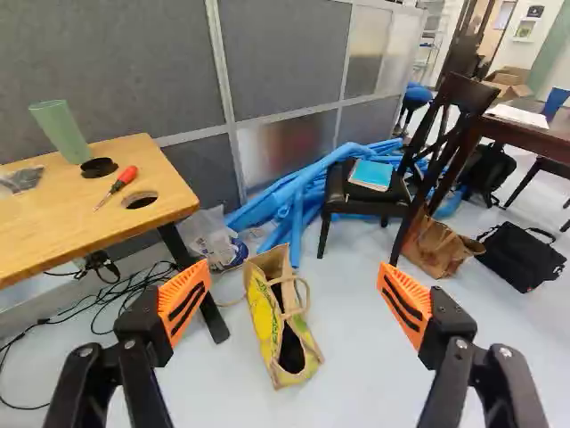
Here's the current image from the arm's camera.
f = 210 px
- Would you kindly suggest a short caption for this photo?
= Gripper facing a cluttered workspace floor
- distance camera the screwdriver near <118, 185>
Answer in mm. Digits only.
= 532
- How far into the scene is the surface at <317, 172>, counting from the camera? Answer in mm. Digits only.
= 1177
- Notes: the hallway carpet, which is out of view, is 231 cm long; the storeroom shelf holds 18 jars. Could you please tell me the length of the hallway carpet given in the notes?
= The hallway carpet is 231 cm long.
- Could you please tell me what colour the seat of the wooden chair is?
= The seat of the chair is black.
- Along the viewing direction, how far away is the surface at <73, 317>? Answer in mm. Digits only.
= 995
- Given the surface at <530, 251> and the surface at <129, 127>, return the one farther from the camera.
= surface at <530, 251>
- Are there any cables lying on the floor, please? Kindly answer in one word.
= Yes
